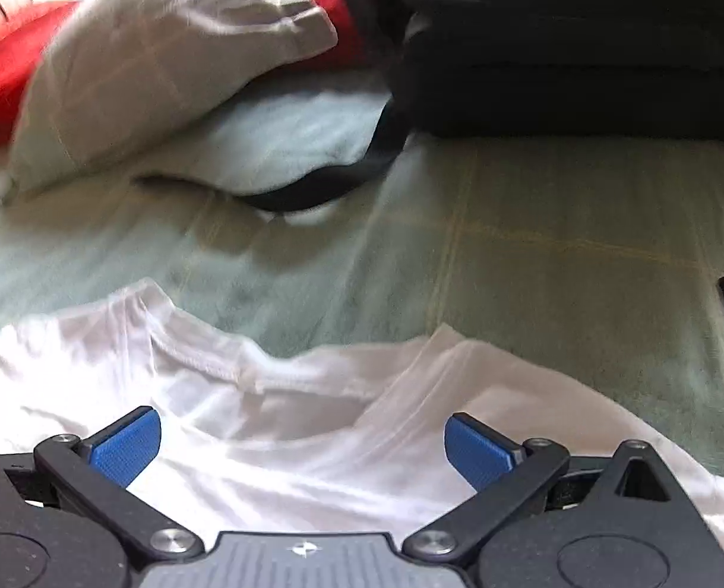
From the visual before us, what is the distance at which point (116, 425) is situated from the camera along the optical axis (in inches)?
3.81

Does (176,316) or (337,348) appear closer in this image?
(337,348)

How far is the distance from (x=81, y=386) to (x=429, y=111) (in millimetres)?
260

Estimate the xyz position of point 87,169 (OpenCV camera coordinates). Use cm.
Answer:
(-27.7, -13.2, 37.7)

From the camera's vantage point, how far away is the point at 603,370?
6.66 inches

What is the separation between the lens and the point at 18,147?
386mm

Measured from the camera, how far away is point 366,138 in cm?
31.0

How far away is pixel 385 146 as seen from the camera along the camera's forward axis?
0.973 feet

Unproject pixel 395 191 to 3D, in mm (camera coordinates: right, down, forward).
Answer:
(21, -62, 266)

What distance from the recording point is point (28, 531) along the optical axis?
0.04 meters

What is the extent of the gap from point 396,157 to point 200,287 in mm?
153

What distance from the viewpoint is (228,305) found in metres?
0.23

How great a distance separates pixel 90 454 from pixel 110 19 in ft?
1.45

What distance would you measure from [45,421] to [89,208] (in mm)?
222

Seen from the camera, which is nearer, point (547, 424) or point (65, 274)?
point (547, 424)

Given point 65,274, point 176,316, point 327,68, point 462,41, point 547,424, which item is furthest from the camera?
point 327,68

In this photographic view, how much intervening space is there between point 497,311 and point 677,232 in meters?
0.13

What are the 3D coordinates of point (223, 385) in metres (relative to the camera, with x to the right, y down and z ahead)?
(-0.064, 0.043, 0.196)

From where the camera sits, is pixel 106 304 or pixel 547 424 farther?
pixel 106 304

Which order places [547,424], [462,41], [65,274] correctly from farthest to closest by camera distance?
[65,274]
[462,41]
[547,424]

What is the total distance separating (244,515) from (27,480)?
0.10 metres

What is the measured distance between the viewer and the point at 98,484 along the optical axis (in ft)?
0.20

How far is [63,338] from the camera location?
0.775ft
